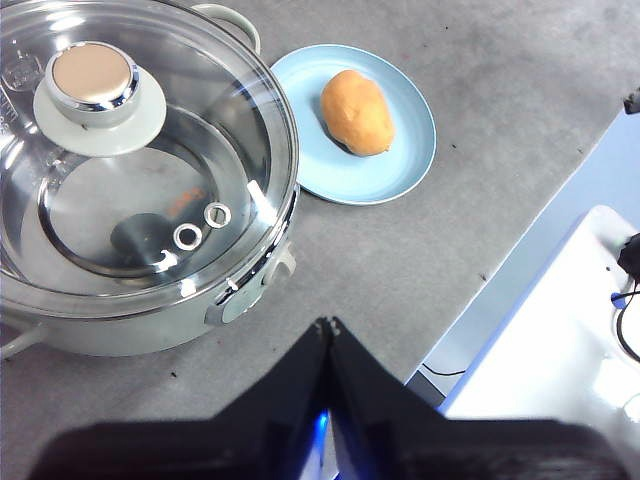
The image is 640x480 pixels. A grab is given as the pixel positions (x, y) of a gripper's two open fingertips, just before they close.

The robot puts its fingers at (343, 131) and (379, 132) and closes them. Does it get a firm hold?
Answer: No

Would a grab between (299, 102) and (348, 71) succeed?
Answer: No

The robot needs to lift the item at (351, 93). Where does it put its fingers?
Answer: [[316, 115], [396, 129]]

